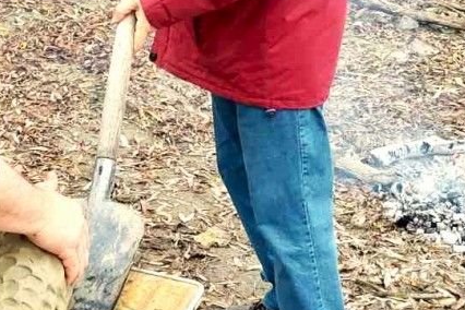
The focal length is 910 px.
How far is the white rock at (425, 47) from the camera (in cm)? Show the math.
Endpoints: (411, 42), (436, 53)
True size ≈ 20.6 cm
Apparent size = √((436 - 411)² + (53 - 42)²) = 27 px
Distance = focal length × true size / apparent size = 910 × 20.6 / 27 = 694.3 cm
